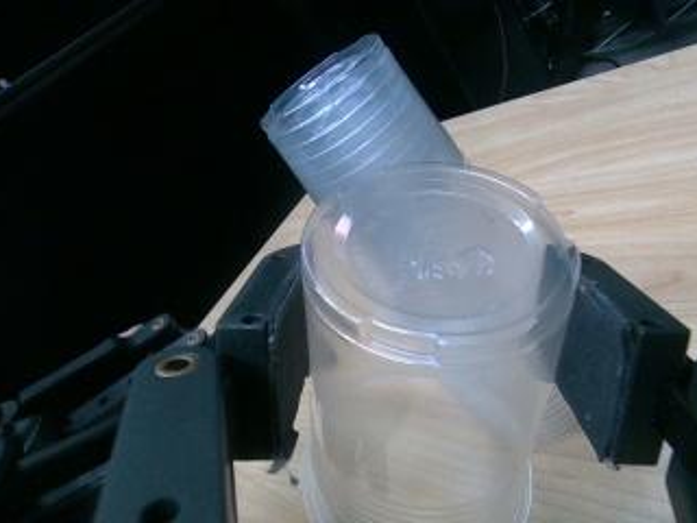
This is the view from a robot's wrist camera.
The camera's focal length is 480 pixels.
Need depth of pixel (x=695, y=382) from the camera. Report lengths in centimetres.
That's 6.3 centimeters.
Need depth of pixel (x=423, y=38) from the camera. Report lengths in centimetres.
That's 141.9 centimeters.
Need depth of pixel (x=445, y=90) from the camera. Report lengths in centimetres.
That's 152.8 centimeters.
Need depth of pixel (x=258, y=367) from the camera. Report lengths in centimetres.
That's 7.3 centimeters.
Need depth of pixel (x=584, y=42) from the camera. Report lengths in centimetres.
That's 173.6 centimeters.
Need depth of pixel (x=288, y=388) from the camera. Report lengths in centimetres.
That's 8.2 centimeters.
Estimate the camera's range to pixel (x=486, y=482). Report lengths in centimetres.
I'd estimate 9.0 centimeters.
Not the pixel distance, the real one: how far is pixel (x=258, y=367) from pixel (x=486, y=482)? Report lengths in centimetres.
I get 5.2 centimeters.
